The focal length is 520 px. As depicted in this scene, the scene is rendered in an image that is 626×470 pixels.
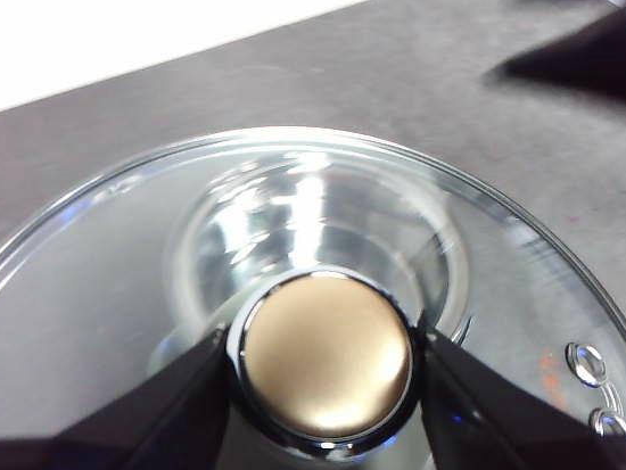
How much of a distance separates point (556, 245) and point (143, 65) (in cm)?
73.0

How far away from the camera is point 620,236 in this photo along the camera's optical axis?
60.2 centimetres

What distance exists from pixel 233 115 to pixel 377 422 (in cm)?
66.8

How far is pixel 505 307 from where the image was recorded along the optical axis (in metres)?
0.496

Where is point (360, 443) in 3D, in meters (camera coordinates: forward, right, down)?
(0.098, 0.009, 0.039)

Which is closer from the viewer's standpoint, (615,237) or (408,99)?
(615,237)

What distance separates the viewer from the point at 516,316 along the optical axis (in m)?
0.492

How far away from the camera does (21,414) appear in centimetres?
44.8

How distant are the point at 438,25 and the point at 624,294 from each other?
21.87 inches

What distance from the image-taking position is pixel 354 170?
0.198m

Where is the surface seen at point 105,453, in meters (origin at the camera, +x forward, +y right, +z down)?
(0.068, -0.027, 0.028)

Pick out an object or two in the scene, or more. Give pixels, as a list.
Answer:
- lid (88, 314)

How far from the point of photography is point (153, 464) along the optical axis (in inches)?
3.14

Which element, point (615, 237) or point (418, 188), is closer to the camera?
point (418, 188)

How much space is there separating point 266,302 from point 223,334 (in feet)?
0.054

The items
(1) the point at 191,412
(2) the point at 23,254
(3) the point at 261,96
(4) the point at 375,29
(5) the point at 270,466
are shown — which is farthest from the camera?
(4) the point at 375,29

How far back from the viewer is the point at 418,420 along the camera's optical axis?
0.382 feet

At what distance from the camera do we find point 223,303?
18.6cm
